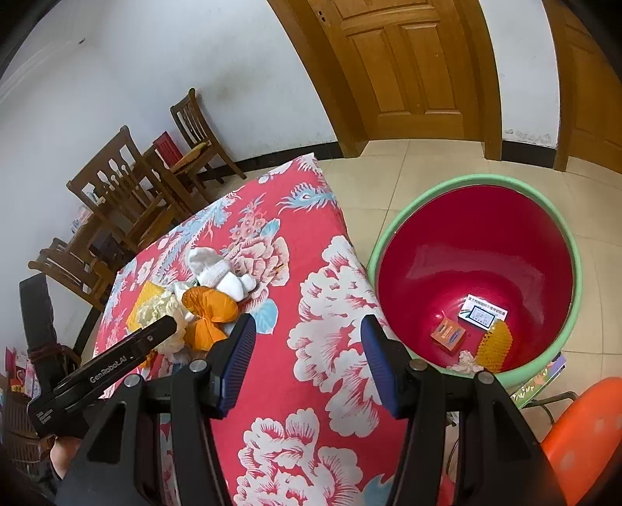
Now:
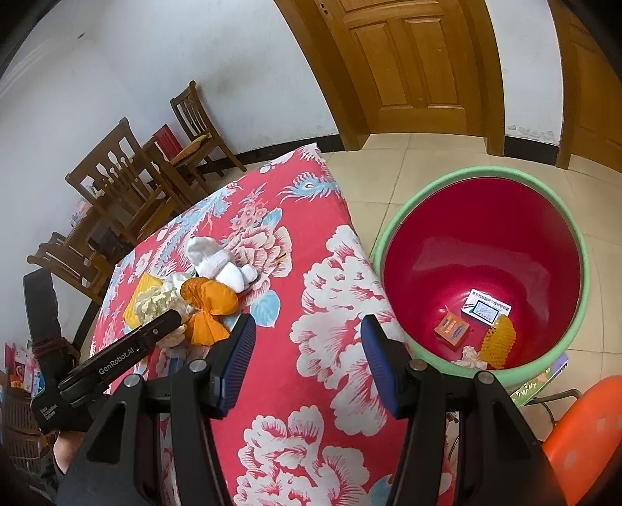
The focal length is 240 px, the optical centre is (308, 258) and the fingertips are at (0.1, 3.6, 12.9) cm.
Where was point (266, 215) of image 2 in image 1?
[265, 226]
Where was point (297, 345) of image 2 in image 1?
[295, 351]
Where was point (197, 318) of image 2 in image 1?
[198, 326]
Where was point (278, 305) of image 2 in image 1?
[276, 313]
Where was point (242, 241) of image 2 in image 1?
[242, 251]
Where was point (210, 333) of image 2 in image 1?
[211, 339]
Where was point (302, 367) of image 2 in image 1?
[299, 372]
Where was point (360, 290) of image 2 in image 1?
[354, 298]
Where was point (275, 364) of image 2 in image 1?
[273, 368]
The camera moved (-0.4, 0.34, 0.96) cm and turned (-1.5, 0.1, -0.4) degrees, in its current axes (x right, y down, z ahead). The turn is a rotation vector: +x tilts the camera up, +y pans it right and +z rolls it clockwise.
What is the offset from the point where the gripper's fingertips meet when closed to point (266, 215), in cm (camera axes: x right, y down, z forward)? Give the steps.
Match in image 1: (265, 226)
Lens distortion: small
Corrected for the turn = (265, 226) rotated by (1.5, -0.1, 0.4) degrees = (265, 219)
Parallax in y = 219 - 215 = 4 px, too small to triangulate
Estimated depth ≈ 31.3 cm
Right of the camera ≈ -5.6 cm
Down from the camera ≈ -5.7 cm
Offset = (right, down, depth) - fingertips = (-5.6, -5.7, 31.3) - (0.1, 3.6, 12.9) = (-5.7, -9.3, 18.4) cm
Between the fingers? no
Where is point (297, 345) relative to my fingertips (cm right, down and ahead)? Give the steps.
Match in image 1: (295, 351)
Lens distortion: small
Corrected for the turn = (295, 351) rotated by (1.5, -0.1, 0.4) degrees = (294, 344)
Parallax in x = 294 - 297 = -3 px, too small to triangulate
Estimated depth ≈ 18.2 cm
Right of the camera ≈ -0.9 cm
Down from the camera ≈ 7.0 cm
Offset = (right, down, depth) - fingertips = (-0.9, 7.0, 18.2) - (0.1, 3.6, 12.9) = (-1.0, 3.4, 5.3) cm
Between the fingers? no
